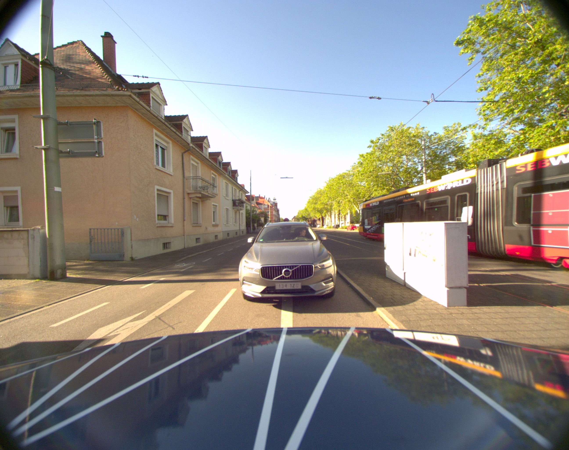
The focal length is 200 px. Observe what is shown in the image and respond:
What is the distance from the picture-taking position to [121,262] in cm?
893

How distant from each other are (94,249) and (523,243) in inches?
628

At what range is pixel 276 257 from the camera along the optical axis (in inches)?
156

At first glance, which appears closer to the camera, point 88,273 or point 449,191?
point 88,273

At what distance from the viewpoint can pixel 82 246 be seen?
921 centimetres

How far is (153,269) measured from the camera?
8.27 m

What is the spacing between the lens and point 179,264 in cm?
953

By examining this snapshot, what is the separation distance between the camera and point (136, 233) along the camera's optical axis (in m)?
9.61

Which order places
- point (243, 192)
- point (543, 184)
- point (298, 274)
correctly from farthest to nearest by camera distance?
point (243, 192), point (543, 184), point (298, 274)

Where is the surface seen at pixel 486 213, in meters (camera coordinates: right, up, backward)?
(6.77, 0.45, -6.73)

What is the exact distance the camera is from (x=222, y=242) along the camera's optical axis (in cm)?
2022

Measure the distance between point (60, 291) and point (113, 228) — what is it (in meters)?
4.63

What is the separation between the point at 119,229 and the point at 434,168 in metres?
36.2

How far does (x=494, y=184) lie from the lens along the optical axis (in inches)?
256

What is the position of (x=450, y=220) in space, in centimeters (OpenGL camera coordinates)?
(880, 38, -1066)

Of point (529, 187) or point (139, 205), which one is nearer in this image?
point (529, 187)

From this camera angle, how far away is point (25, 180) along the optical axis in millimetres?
9212

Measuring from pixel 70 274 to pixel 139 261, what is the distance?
8.80ft

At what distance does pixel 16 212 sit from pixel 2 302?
872 centimetres

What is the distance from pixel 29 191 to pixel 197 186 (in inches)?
348

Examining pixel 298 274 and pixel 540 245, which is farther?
pixel 540 245

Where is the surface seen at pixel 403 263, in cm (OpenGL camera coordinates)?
(261, -80, -441)

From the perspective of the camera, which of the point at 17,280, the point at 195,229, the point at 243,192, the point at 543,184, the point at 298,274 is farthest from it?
the point at 243,192
